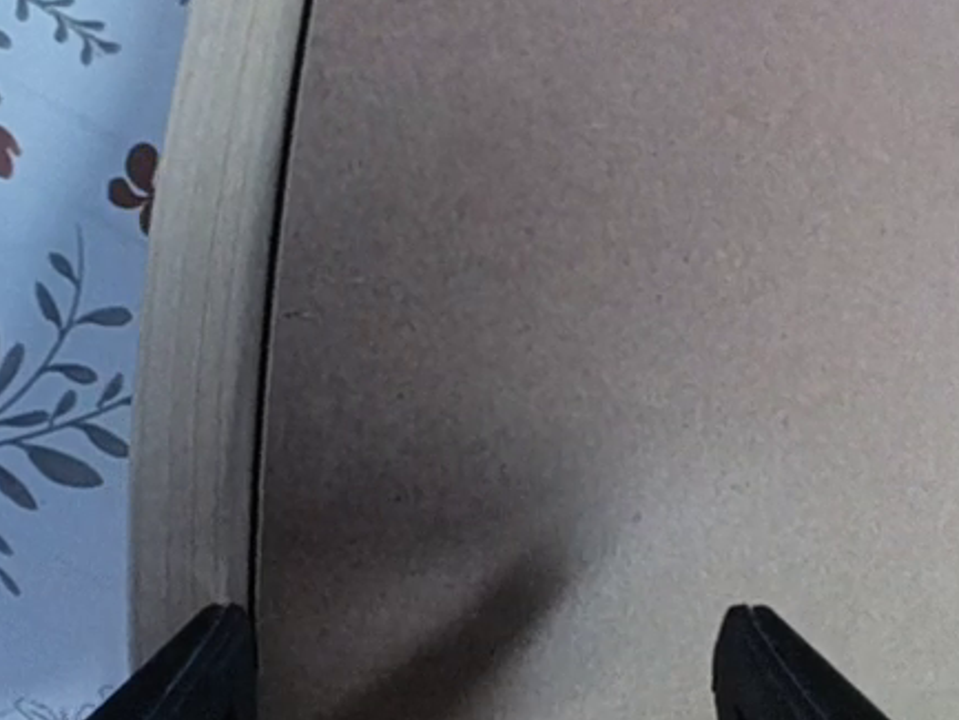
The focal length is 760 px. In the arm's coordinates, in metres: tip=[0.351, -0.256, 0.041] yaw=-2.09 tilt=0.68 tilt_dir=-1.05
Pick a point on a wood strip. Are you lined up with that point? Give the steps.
Wood strip: pixel (215, 209)
Where the gripper would land, going straight down: (408, 575)
Offset right in the picture ≈ -0.034 m
Offset up in the picture ≈ 0.064 m
Picture right, in the arm's axes = (cos(yaw), sin(yaw)) = (cos(-2.09), sin(-2.09)) = (-0.496, -0.868)
Picture up, in the arm's axes = (-sin(yaw), cos(yaw)) = (0.868, -0.496)
Move = offset right * picture right + offset up * picture up = -0.034 * (-0.496, -0.868) + 0.064 * (0.868, -0.496) = (0.072, -0.002) m
New position = tip + move = (0.351, -0.256) + (0.072, -0.002) = (0.423, -0.258) m
Length of the move = sqrt(0.072^2 + (-0.002)^2) = 0.072 m
Lined up (within 0.02 m)? 0.072 >= 0.02, so no
